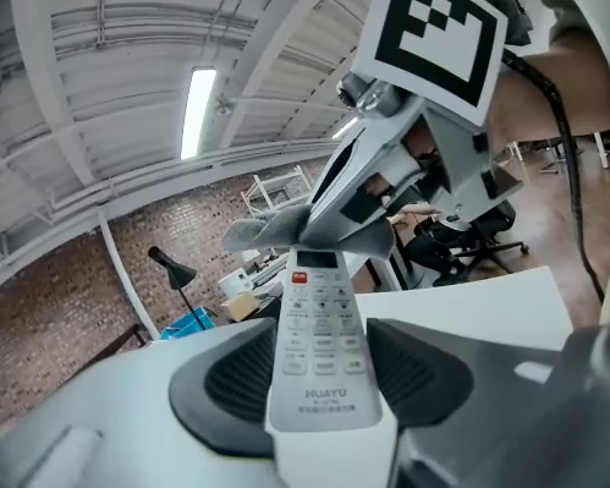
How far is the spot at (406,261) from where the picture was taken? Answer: 1.803m.
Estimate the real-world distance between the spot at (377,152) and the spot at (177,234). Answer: 2.938m.
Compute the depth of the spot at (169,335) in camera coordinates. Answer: 0.841m.
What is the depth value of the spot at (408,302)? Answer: 0.409m.
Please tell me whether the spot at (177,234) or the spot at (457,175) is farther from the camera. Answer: The spot at (177,234).
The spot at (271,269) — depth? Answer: 2.269m.
